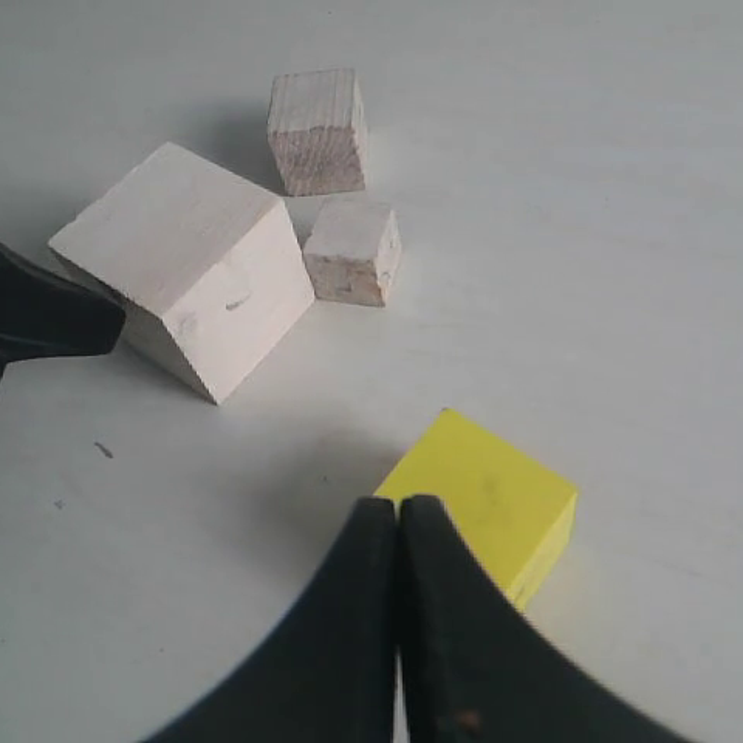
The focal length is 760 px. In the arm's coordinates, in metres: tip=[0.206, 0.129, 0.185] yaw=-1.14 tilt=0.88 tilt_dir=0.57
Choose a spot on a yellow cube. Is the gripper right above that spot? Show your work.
Yellow cube: at (511, 510)
Where the gripper would land: (461, 687)
Gap right in the picture ≈ 0.023 m
Gap up in the picture ≈ 0.053 m
Picture right, in the arm's axes = (cos(yaw), sin(yaw)) = (cos(-1.14), sin(-1.14)) = (0.418, -0.909)
Picture up, in the arm's axes = (-sin(yaw), cos(yaw)) = (0.909, 0.418)
Move = gap right × picture right + gap up × picture up = 0.023 × (0.418, -0.909) + 0.053 × (0.909, 0.418) = (0.058, 0.001) m
New position = tip + move = (0.206, 0.129) + (0.058, 0.001) = (0.264, 0.130) m
Length of the move = √(0.058² + 0.001²) = 0.058 m
Lined up (within 0.02 m)? 0.058 ≥ 0.02, so no
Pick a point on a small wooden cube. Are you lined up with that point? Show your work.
Small wooden cube: at (195, 246)
Where the gripper would land: (461, 687)
Gap right in the picture ≈ -0.109 m
Gap up in the picture ≈ 0.175 m
Picture right, in the arm's axes = (cos(yaw), sin(yaw)) = (cos(-1.14), sin(-1.14)) = (0.418, -0.909)
Picture up, in the arm's axes = (-sin(yaw), cos(yaw)) = (0.909, 0.418)
Move = gap right × picture right + gap up × picture up = -0.109 × (0.418, -0.909) + 0.175 × (0.909, 0.418) = (0.114, 0.172) m
New position = tip + move = (0.206, 0.129) + (0.114, 0.172) = (0.320, 0.301) m
Length of the move = √(0.114² + 0.172²) = 0.206 m
Lined up (within 0.02 m)? 0.206 ≥ 0.02, so no
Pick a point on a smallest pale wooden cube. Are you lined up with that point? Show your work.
Smallest pale wooden cube: at (353, 251)
Where the gripper would land: (461, 687)
Gap right in the picture ≈ -0.045 m
Gap up in the picture ≈ 0.196 m
Picture right, in the arm's axes = (cos(yaw), sin(yaw)) = (cos(-1.14), sin(-1.14)) = (0.418, -0.909)
Picture up, in the arm's axes = (-sin(yaw), cos(yaw)) = (0.909, 0.418)
Move = gap right × picture right + gap up × picture up = -0.045 × (0.418, -0.909) + 0.196 × (0.909, 0.418) = (0.159, 0.123) m
New position = tip + move = (0.206, 0.129) + (0.159, 0.123) = (0.365, 0.252) m
Length of the move = √(0.159² + 0.123²) = 0.201 m
Lined up (within 0.02 m)? 0.201 ≥ 0.02, so no
